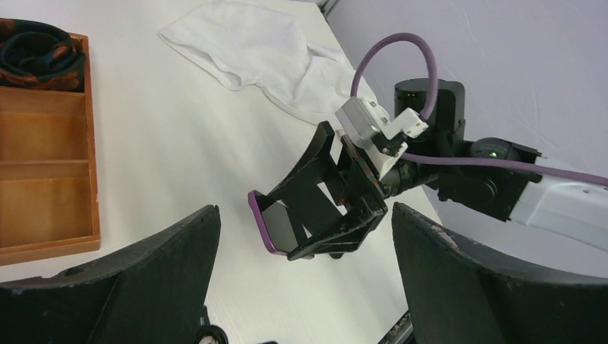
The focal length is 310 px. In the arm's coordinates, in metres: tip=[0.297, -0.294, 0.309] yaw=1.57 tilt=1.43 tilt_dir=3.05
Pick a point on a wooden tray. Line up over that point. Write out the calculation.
Wooden tray: at (49, 209)
Spot straight below the gripper: (177, 293)
Error right in the picture ≈ -0.147 m
Error up in the picture ≈ 0.074 m
Picture right, in the arm's axes = (cos(yaw), sin(yaw)) = (cos(1.57), sin(1.57)) = (0.001, 1.000)
Picture up, in the arm's axes = (-sin(yaw), cos(yaw)) = (-1.000, 0.001)
Move = error right × picture right + error up × picture up = -0.147 × (0.001, 1.000) + 0.074 × (-1.000, 0.001) = (-0.074, -0.147) m
Target = tip + move = (0.297, -0.294) + (-0.074, -0.147) = (0.223, -0.441) m
Distance to move = √((-0.074)² + (-0.147)²) = 0.165 m
Already lined up (within 0.02 m)? 0.165 ≥ 0.02, so no
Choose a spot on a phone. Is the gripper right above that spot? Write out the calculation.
Phone: at (277, 220)
Spot straight below the gripper: (177, 293)
Error right in the picture ≈ 0.071 m
Error up in the picture ≈ 0.068 m
Picture right, in the arm's axes = (cos(yaw), sin(yaw)) = (cos(1.57), sin(1.57)) = (0.001, 1.000)
Picture up, in the arm's axes = (-sin(yaw), cos(yaw)) = (-1.000, 0.001)
Move = error right × picture right + error up × picture up = 0.071 × (0.001, 1.000) + 0.068 × (-1.000, 0.001) = (-0.068, 0.071) m
Target = tip + move = (0.297, -0.294) + (-0.068, 0.071) = (0.229, -0.223) m
Distance to move = √((-0.068)² + 0.071²) = 0.098 m
Lined up (within 0.02 m)? 0.098 ≥ 0.02, so no
